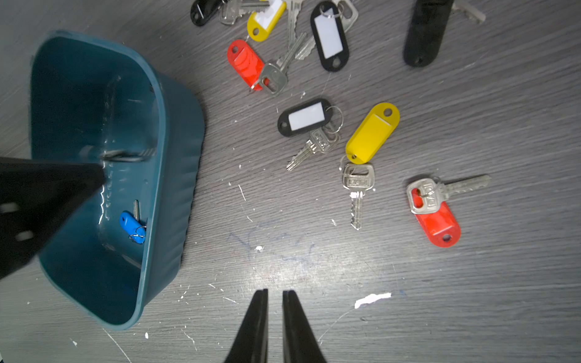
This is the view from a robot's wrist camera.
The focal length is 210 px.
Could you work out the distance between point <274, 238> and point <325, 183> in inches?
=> Just about 2.9 inches.
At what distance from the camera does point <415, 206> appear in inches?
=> Roughly 6.5 inches from the viewpoint.
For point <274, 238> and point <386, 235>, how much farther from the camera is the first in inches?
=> It's 1.2 inches deeper.
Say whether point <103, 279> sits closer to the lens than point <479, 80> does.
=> nope
